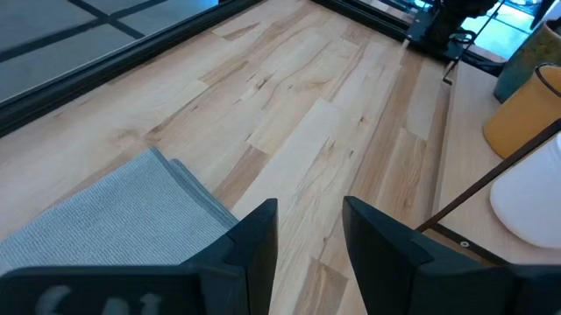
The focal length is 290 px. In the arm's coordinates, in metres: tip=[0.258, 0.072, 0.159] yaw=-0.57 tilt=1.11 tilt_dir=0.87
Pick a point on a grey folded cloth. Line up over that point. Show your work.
Grey folded cloth: pixel (105, 219)
Spot straight below the gripper: below the image
Gap right in the image ≈ -0.124 m
Gap up in the image ≈ 0.060 m
Image right, in the arm's axes = (cos(yaw), sin(yaw)) = (cos(-0.57), sin(-0.57)) = (0.842, -0.540)
Image up, in the arm's axes = (-sin(yaw), cos(yaw)) = (0.540, 0.842)
Move = gap right · image right + gap up · image up = -0.124 · (0.842, -0.540) + 0.060 · (0.540, 0.842) = (-0.072, 0.117) m
Goal = tip + move = (0.258, 0.072) + (-0.072, 0.117) = (0.186, 0.189) m
Distance to move = √((-0.072)² + 0.117²) = 0.137 m
Lined up before moving (within 0.02 m)? 0.137 ≥ 0.02, so no
